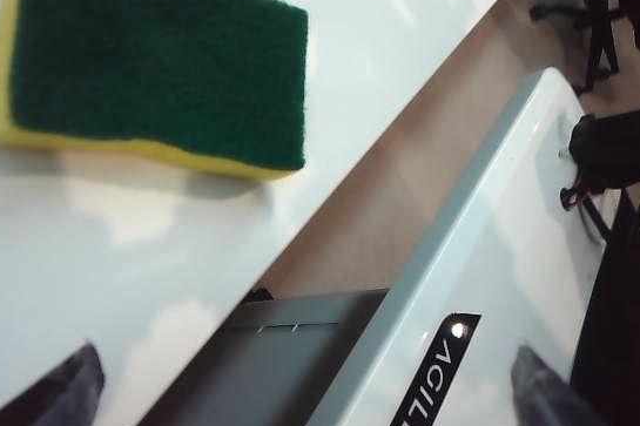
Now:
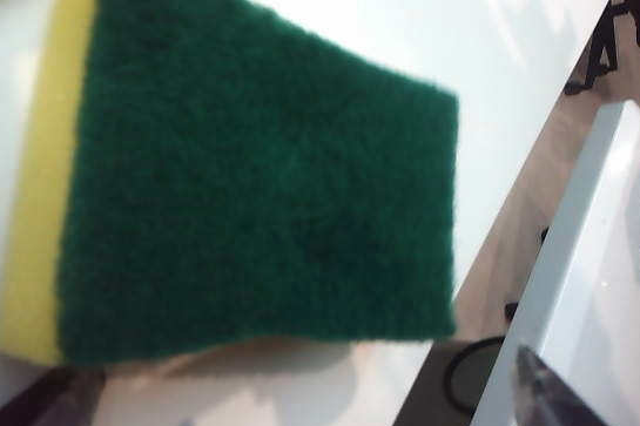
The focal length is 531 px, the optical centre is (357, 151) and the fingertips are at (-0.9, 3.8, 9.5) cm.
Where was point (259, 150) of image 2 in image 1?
[141, 33]
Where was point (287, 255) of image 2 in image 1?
[164, 99]
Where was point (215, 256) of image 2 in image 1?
[107, 88]
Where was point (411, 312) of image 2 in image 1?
[266, 148]
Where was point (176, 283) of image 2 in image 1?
[79, 97]
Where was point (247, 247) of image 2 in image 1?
[132, 87]
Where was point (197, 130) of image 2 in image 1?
[93, 14]
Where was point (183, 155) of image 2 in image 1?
[82, 27]
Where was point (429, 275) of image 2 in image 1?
[280, 126]
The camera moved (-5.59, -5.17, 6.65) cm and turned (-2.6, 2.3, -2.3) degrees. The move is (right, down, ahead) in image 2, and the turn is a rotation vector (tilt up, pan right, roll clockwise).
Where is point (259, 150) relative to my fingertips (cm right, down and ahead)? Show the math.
In image 1: (141, 33)
Lens distortion: small
Corrected for the turn = (141, 33) rotated by (2.6, -2.3, 2.3) degrees = (119, -4)
Shift in y = -4 - 150 = -154 px
Pixels from centre = -4 - 151 = -155 px
Depth = (focal length · move down - pixels from centre · move ahead) / shift = (531 · (-5.17) - (-155) · 6.65) / (-154) = (-2745.27 - (-1030.75)) / (-154) = -1714.52 / (-154) = 11.1 cm
Right of the camera = (x - centre x) · depth / focal length = (259 - 357) · 11.1 / 531 = -2.0 cm
Down from the camera = (y - centre y) · depth / focal length = (150 - 151) · 11.1 / 531 = 0.0 cm
From the fingertips = (right, down, depth) - fingertips = (-2.0, 0.0, 11.1) - (-0.9, 3.8, 9.5) = (-1.1, -3.8, 1.6) cm
Between the fingers? no
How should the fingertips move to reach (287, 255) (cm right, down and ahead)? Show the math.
In image 1: (164, 99)
Lens distortion: small
Corrected for the turn = (164, 99) rotated by (2.6, -2.3, 2.3) degrees = (141, 65)
Shift in y = 65 - 255 = -190 px
Pixels from centre = 65 - 151 = -86 px
Depth = (focal length · move down - pixels from centre · move ahead) / shift = (531 · (-5.17) - (-86) · 6.65) / (-190) = (-2745.27 - (-571.9)) / (-190) = -2173.37 / (-190) = 11.4 cm
Right of the camera = (x - centre x) · depth / focal length = (287 - 357) · 11.4 / 531 = -1.5 cm
Down from the camera = (y - centre y) · depth / focal length = (255 - 151) · 11.4 / 531 = 2.2 cm
From the fingertips = (right, down, depth) - fingertips = (-1.5, 2.2, 11.4) - (-0.9, 3.8, 9.5) = (-0.6, -1.6, 1.9) cm
Between the fingers? no
